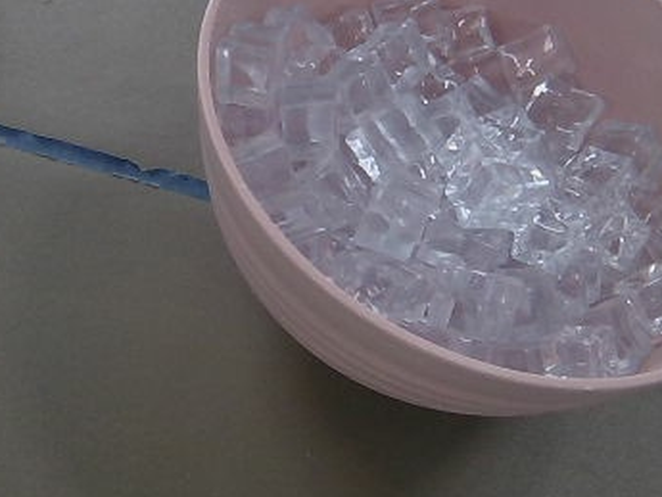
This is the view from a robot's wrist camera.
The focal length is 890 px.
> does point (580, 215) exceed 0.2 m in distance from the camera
Yes
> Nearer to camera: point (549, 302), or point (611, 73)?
point (549, 302)
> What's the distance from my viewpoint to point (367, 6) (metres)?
0.359
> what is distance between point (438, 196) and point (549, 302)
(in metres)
0.052
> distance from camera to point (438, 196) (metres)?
0.316
